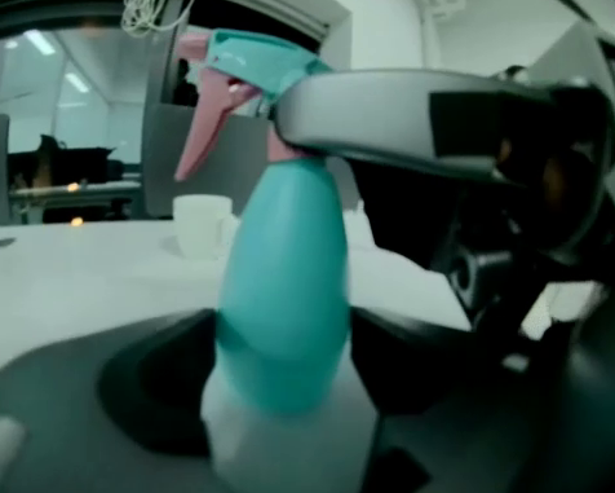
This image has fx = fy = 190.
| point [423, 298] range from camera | 0.236m |
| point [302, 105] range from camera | 0.071m |
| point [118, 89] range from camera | 1.768m |
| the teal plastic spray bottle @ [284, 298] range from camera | 0.066m |
